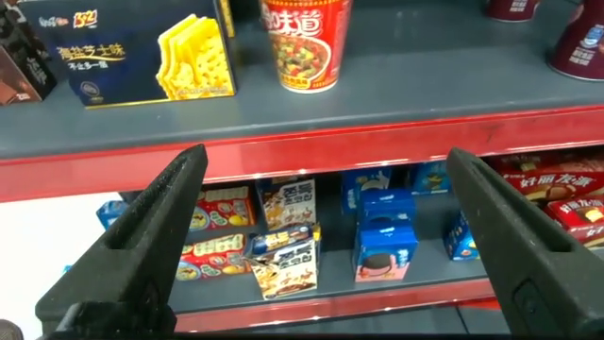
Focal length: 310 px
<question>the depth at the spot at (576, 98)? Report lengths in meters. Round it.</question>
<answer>Maybe 0.31 m.</answer>
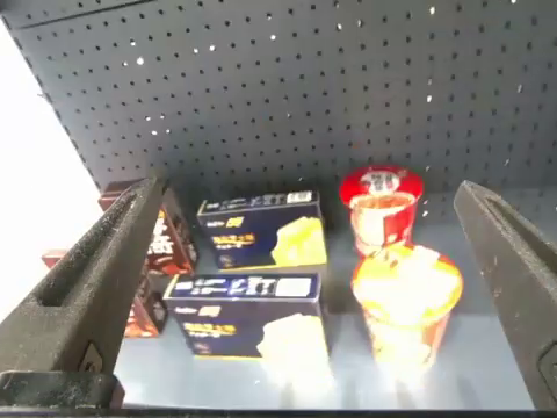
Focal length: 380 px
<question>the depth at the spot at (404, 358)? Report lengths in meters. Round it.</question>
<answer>Maybe 0.36 m.</answer>
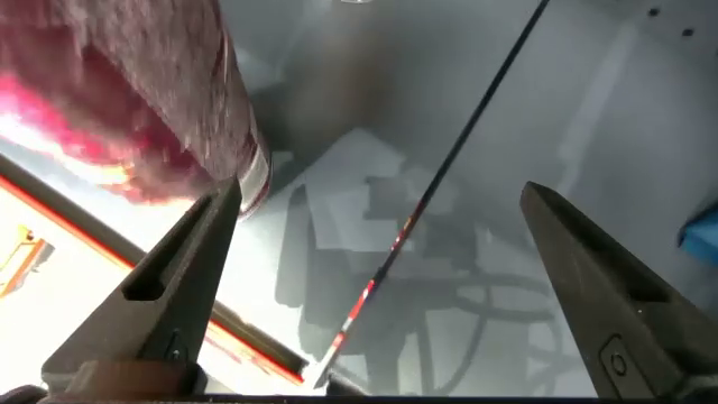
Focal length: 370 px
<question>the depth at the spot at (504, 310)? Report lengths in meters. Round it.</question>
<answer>Maybe 0.20 m.</answer>
